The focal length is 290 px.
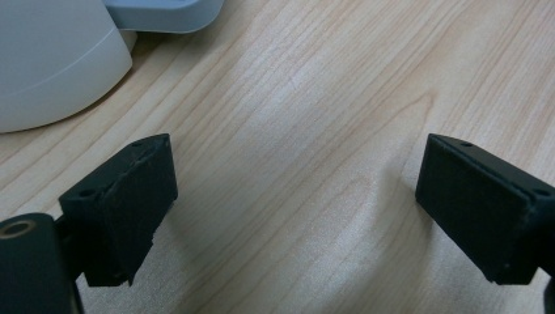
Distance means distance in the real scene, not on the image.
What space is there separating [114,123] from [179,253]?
0.192 ft

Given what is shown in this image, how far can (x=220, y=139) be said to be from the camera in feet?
0.361

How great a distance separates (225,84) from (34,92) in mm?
65

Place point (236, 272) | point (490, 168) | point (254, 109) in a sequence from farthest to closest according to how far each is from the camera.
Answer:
1. point (254, 109)
2. point (236, 272)
3. point (490, 168)

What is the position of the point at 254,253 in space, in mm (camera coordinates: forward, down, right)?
(94, 32, -8)

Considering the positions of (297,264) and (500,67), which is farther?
(500,67)

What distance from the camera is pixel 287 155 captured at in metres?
0.108

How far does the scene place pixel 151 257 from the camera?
0.093 meters

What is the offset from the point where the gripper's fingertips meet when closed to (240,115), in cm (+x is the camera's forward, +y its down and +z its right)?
(0.2, -1.9, -2.5)

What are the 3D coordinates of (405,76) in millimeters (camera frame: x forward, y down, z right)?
(123, -35, 55)

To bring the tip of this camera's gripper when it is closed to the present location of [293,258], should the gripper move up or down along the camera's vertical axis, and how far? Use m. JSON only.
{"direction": "down", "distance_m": 0.031}

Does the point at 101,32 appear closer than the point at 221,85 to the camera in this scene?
Yes

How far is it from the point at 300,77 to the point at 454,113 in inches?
2.56

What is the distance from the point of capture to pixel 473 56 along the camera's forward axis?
0.127 meters

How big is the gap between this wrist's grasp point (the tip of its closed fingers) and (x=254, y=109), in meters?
0.029

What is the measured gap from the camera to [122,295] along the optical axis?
0.089 metres

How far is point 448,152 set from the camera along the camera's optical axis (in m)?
0.078

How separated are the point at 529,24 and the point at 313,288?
159 millimetres

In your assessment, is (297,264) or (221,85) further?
(221,85)

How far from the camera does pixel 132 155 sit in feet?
0.252

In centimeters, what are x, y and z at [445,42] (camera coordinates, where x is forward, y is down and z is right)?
(13.1, -5.3, 7.8)

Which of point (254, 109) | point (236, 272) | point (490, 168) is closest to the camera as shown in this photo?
point (490, 168)

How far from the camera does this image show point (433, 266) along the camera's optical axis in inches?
3.64

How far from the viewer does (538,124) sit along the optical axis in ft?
0.373

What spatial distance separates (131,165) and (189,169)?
0.113ft

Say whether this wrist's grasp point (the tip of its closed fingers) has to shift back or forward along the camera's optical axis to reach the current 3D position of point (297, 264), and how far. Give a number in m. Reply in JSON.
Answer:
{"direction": "back", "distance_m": 0.019}
